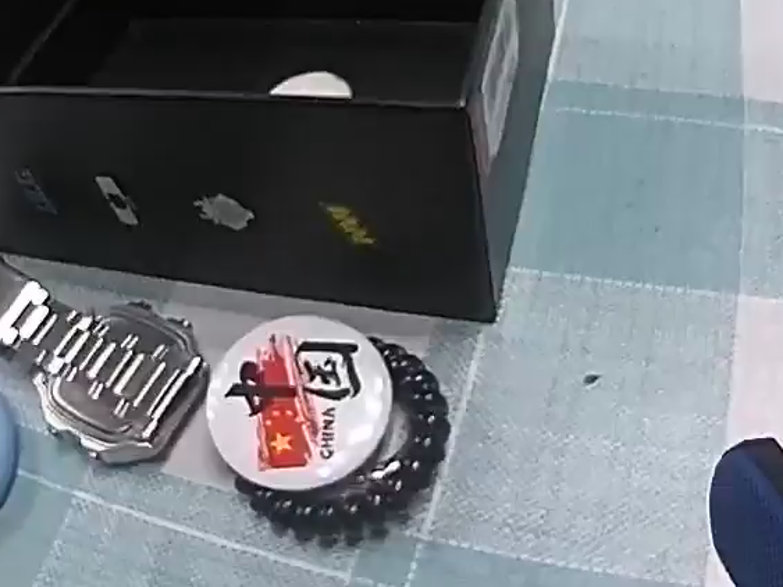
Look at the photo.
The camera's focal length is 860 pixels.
Q1. To spot the black box near [81, 100] near the end of an edge-to-edge sweep of the photo, should the sweep begin at the right or left edge?
Options: left | right
A1. right

Q2. If the frame were rotated by two half-turns, where would the white round badge sit relative to the metal watch, left or right?
Options: left | right
A2. right

Q3. To move the view from the metal watch over to the white round badge, should the camera pan right or left?
Options: left | right
A3. right

Q4. If the robot turns its camera a little to the left, does the black box near [81, 100] move toward the middle of the view?
Options: yes | no
A4. yes

